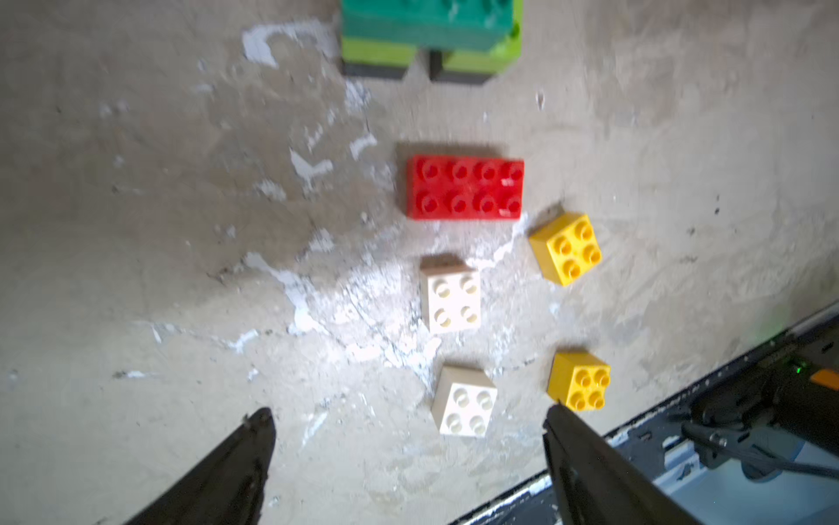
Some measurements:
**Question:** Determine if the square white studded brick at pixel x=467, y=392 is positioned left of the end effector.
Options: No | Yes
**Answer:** No

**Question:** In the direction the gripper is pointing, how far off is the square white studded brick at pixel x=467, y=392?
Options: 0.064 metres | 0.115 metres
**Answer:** 0.064 metres

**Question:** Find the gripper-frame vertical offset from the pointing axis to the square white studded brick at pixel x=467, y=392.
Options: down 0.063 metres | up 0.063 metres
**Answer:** down 0.063 metres

